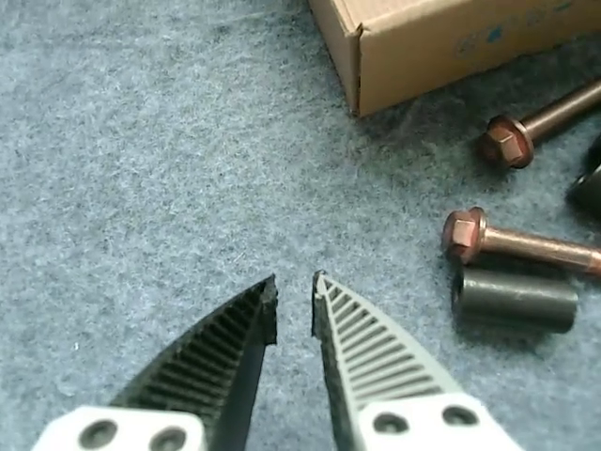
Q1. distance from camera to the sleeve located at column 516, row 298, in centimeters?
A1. 13.5 centimeters

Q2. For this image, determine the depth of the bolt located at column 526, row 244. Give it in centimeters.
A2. 14.1 centimeters

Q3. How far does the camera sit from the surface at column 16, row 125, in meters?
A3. 0.194 meters

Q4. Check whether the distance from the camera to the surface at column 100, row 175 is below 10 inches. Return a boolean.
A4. true

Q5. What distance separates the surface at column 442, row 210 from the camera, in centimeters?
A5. 15.7 centimeters

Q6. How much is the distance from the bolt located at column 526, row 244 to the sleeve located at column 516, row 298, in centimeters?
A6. 1.9 centimeters

